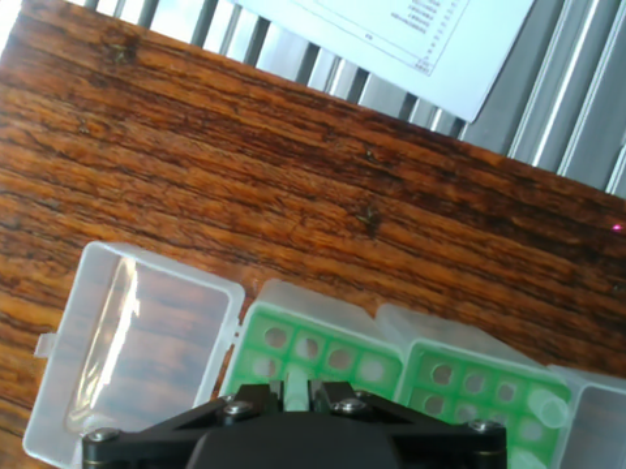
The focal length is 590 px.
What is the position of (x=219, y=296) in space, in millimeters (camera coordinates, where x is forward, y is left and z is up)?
(436, 69, -46)

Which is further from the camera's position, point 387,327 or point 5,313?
point 5,313

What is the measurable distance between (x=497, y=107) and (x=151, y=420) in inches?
13.56

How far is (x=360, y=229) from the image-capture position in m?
0.437

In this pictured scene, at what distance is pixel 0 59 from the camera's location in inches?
16.49

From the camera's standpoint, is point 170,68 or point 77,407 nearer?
point 77,407

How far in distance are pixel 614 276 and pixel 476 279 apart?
104 mm

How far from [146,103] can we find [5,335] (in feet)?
0.655

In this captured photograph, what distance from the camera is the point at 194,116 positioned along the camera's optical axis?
16.79 inches

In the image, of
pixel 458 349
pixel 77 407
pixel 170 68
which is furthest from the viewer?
pixel 170 68

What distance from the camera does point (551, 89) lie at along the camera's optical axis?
1.433ft

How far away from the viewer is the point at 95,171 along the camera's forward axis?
0.427 meters

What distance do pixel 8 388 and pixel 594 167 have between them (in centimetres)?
46.4

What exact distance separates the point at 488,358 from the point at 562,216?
0.178 meters

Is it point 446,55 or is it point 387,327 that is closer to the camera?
point 387,327

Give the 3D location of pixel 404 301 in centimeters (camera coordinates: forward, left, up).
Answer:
(44.1, -6.9, -5.0)

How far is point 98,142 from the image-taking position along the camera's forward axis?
42.6 centimetres

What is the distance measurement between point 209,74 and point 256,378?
230 millimetres

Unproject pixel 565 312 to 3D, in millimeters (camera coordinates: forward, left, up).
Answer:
(446, -189, -58)

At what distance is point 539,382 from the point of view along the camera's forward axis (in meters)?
0.311

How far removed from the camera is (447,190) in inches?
17.21

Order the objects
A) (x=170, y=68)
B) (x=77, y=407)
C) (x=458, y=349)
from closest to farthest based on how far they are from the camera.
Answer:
1. (x=458, y=349)
2. (x=77, y=407)
3. (x=170, y=68)

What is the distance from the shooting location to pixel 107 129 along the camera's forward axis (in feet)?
1.395
